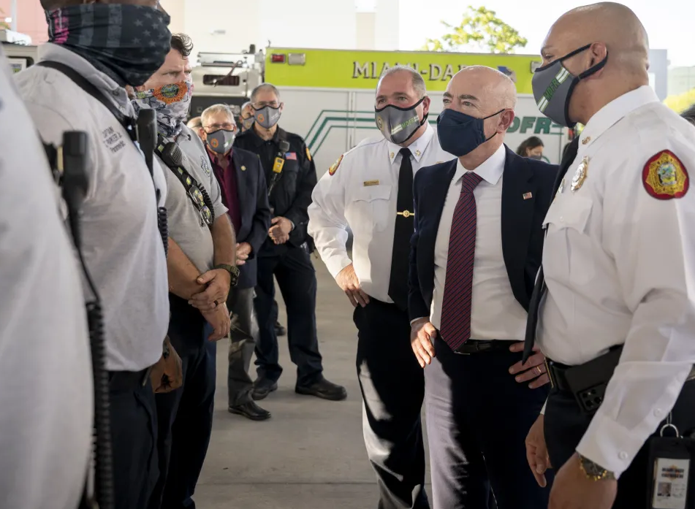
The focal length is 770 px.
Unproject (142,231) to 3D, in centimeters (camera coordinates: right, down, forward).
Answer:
(-49, -6, 185)

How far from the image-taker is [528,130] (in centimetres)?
1163

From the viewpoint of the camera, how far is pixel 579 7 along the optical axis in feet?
6.57

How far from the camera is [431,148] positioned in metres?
3.78

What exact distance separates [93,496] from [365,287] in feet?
8.44

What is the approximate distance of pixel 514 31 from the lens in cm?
3472

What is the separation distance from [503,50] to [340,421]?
3149cm

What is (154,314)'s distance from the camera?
1938 millimetres

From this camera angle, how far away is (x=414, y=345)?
9.77 ft

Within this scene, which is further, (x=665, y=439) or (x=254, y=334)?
(x=254, y=334)

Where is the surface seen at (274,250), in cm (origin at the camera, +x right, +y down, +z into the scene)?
(-55, -3, 588)

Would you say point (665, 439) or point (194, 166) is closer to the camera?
point (665, 439)

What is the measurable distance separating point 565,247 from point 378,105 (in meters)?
2.17

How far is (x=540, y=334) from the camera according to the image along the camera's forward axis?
2.04 meters

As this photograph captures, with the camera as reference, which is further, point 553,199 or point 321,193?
point 321,193

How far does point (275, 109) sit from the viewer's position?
6334 mm

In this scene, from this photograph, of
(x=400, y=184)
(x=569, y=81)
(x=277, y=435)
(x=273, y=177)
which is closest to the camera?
(x=569, y=81)

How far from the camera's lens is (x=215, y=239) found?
2.96 m

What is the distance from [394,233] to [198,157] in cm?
96

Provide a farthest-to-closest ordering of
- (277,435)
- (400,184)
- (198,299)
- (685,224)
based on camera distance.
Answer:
(277,435), (400,184), (198,299), (685,224)

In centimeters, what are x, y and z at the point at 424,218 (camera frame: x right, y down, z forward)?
(31, -14, 305)

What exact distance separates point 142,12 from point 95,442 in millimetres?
1142

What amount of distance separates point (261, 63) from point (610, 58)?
10856mm
